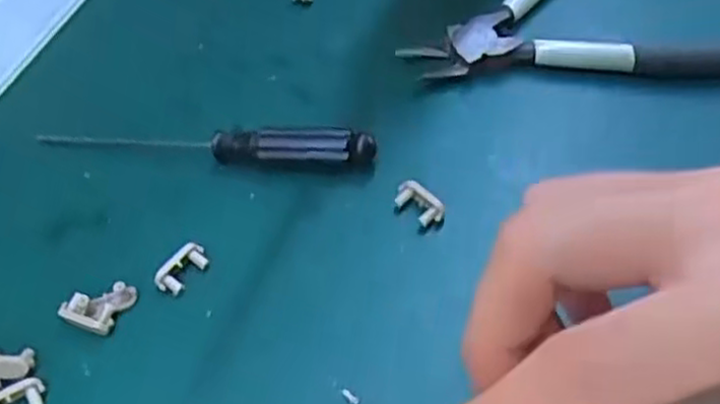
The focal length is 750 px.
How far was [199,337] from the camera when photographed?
0.247 metres

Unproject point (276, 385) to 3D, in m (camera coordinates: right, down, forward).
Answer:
(-0.026, 0.057, 0.233)

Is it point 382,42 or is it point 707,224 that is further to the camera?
point 382,42

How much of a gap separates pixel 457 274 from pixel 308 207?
0.061 m

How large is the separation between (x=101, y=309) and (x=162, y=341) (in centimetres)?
2.4

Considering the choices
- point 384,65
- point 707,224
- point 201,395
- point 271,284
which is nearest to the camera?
point 707,224

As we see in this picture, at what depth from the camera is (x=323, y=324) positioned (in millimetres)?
246

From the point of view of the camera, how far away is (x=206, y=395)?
0.765 feet

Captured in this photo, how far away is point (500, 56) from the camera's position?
0.973ft

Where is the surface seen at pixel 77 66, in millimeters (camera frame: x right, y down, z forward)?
(-120, -58, 321)

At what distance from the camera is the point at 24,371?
9.34 inches

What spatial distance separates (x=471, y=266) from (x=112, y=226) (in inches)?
5.06

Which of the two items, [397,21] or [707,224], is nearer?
[707,224]

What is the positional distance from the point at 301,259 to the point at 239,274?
0.072 ft

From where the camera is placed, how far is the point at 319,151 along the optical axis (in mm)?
274

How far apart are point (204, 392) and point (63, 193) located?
0.101 m

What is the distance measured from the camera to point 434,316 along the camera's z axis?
0.789 feet

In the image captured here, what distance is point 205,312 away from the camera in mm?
253

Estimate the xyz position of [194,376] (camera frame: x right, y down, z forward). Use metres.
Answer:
(-0.052, 0.055, 0.238)

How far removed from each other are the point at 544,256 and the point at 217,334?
0.129 m

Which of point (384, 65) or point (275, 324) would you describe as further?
point (384, 65)

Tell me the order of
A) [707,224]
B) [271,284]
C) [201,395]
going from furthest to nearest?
[271,284] > [201,395] > [707,224]

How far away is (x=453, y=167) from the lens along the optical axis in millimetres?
275
